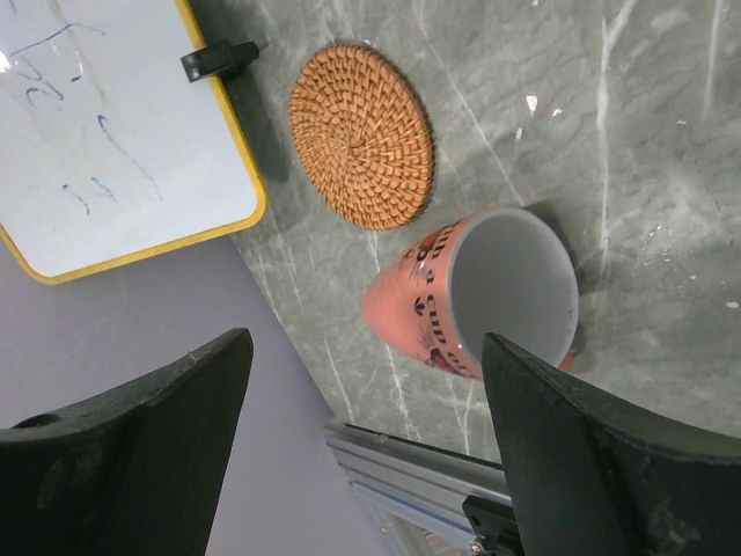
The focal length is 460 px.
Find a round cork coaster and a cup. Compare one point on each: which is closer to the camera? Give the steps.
Round cork coaster: pixel (359, 122), depth ≈ 22.7 cm
Cup: pixel (494, 272), depth ≈ 17.8 cm
Depths: 17.8 < 22.7
Closer to the camera: cup
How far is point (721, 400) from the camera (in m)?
0.18
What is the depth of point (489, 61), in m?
0.17
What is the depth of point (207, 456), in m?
0.11
